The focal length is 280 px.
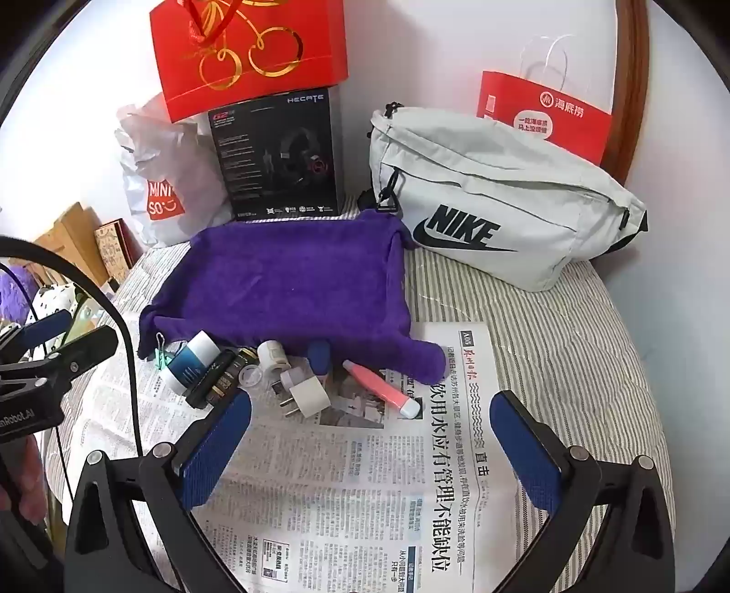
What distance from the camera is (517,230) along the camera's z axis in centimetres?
29.5

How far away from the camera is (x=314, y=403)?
237 mm

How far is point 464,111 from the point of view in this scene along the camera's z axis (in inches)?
15.42

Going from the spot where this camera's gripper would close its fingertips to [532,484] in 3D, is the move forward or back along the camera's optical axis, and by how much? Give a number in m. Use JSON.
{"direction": "back", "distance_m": 0.064}

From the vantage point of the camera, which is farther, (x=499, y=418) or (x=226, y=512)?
(x=226, y=512)

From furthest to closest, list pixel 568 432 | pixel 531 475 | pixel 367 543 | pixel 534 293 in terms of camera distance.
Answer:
pixel 534 293
pixel 568 432
pixel 367 543
pixel 531 475

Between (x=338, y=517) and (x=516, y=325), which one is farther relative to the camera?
(x=516, y=325)

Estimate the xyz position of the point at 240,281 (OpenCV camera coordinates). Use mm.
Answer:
(-187, -41, 369)

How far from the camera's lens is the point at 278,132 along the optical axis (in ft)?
1.18

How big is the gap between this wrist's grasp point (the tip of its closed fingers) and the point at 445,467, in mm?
141

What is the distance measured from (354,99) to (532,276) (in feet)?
1.35

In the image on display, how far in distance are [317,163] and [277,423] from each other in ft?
1.25

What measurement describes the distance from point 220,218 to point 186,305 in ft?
0.72

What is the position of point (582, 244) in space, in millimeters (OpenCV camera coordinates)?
(261, -82, 267)

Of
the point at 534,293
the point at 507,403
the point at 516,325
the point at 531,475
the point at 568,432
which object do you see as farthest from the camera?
the point at 534,293

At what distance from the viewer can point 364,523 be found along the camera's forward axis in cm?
17.9

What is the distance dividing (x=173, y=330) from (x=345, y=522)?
29.3 centimetres

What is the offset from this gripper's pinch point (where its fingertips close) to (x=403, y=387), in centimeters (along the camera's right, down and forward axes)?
(3.1, 4.0, 13.8)

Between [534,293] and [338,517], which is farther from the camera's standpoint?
[534,293]

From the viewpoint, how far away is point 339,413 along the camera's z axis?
25.2 cm

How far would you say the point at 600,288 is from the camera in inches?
14.10

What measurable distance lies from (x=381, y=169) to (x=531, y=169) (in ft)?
0.67

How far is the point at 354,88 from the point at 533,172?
0.33 meters

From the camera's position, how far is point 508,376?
0.880 feet

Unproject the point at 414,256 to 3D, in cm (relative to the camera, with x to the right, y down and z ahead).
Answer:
(6.5, -7.9, 40.3)

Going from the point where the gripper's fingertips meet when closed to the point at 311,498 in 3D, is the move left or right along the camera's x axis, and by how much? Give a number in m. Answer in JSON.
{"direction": "left", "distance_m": 0.051}

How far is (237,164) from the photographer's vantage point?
0.40 m
